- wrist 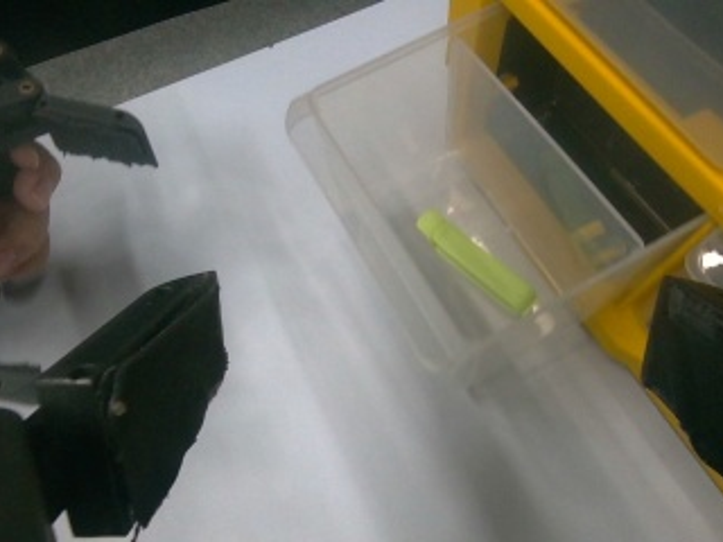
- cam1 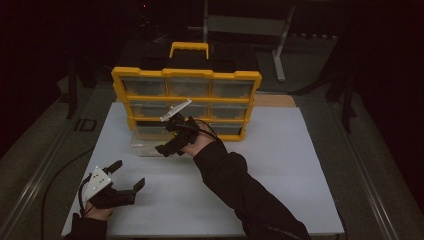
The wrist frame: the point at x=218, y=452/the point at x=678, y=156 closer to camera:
The point at x=678, y=156
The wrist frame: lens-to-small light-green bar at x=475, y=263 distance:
8.9 in
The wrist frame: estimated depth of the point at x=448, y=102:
8.9 in
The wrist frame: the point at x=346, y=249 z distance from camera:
10.8 in
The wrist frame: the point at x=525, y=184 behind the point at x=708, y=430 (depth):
5.5 in
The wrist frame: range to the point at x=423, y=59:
7.8 in
